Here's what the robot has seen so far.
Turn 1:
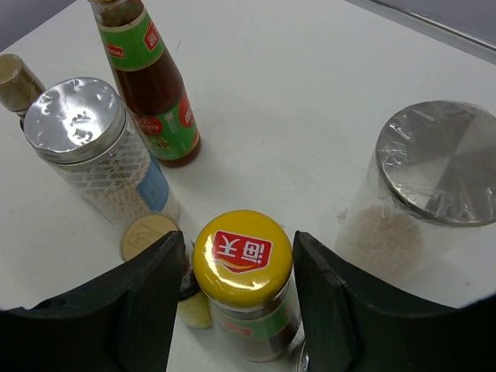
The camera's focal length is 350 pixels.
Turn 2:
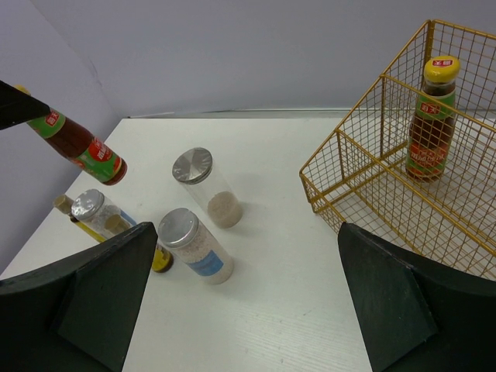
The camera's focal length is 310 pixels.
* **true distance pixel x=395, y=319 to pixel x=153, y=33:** 76.5 centimetres
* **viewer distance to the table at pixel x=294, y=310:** 43.8 centimetres
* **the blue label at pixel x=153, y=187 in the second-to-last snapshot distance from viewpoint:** 25.8 centimetres
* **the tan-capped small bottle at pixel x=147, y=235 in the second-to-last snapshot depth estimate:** 15.8 centimetres
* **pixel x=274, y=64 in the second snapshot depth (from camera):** 65.0 centimetres
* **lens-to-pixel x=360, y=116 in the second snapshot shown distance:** 62.8 centimetres
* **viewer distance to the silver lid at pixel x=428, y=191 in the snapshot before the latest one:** 16.1 centimetres
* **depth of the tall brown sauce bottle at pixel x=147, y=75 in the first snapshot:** 24.9 centimetres
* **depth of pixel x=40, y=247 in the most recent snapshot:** 71.7 centimetres
